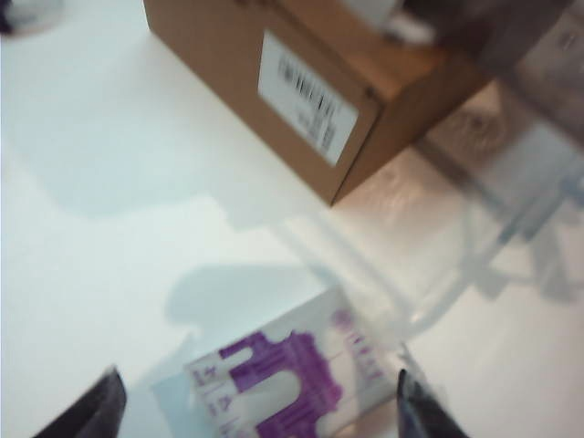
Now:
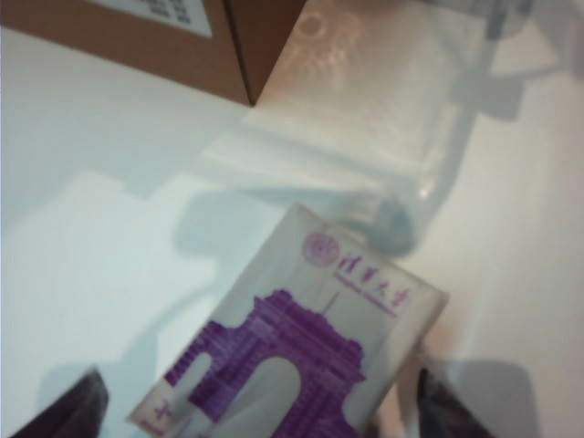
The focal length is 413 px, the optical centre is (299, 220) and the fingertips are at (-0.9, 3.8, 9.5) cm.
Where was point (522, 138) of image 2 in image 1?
[492, 316]
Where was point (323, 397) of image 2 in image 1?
[308, 409]
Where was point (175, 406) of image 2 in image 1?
[219, 371]
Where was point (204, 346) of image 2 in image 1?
[250, 344]
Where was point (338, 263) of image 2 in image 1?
[349, 335]
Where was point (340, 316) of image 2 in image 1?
[338, 367]
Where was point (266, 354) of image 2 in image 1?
[285, 367]
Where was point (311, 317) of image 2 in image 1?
[321, 359]
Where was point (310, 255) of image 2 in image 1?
[335, 322]
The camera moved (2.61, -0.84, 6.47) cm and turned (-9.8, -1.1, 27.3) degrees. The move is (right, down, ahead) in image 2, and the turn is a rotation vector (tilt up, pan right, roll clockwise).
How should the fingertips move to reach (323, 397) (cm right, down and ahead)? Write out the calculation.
Match in image 1: (308, 409)
Lens distortion: small
Without the rotation = (308, 409) rotated by (9.8, 1.1, -27.3) degrees = (380, 307)
Shift in y = 307 − 397 = -90 px
Pixels from centre = 307 − 220 = 87 px
Depth = (focal length × move down − pixels from centre × move ahead) ÷ shift = (413 × (-0.84) − 87 × 6.47) ÷ (-90) = (-346.92 − 562.89) ÷ (-90) = -909.81 ÷ (-90) = 10.1 cm
Right of the camera = (x − centre x) × depth ÷ focal length = (323 − 299) × 10.1 ÷ 413 = 0.6 cm
Down from the camera = (y − centre y) × depth ÷ focal length = (397 − 220) × 10.1 ÷ 413 = 4.3 cm
From the fingertips = (right, down, depth) − fingertips = (0.6, 4.3, 10.1) − (-0.9, 3.8, 9.5) = (1.5, 0.5, 0.6) cm
Between the fingers? yes
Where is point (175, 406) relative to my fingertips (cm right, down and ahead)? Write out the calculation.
Match in image 1: (219, 371)
Lens distortion: small
Without the rotation = (219, 371) rotated by (9.8, 1.1, -27.3) degrees = (289, 314)
Shift in x = 289 − 175 = 114 px
Pixels from centre = 289 − 299 = -10 px
Depth = (focal length × move right − pixels from centre × move ahead) ÷ shift = (413 × 2.61 − (-10) × 6.47) ÷ 114 = (1077.93 − (-64.7)) ÷ 114 = 1142.63 ÷ 114 = 10.0 cm
Right of the camera = (x − centre x) × depth ÷ focal length = (175 − 299) × 10.0 ÷ 413 = -3.0 cm
Down from the camera = (y − centre y) × depth ÷ focal length = (406 − 220) × 10.0 ÷ 413 = 4.5 cm
From the fingertips = (right, down, depth) − fingertips = (-3.0, 4.5, 10.0) − (-0.9, 3.8, 9.5) = (-2.1, 0.7, 0.5) cm
Between the fingers? maybe
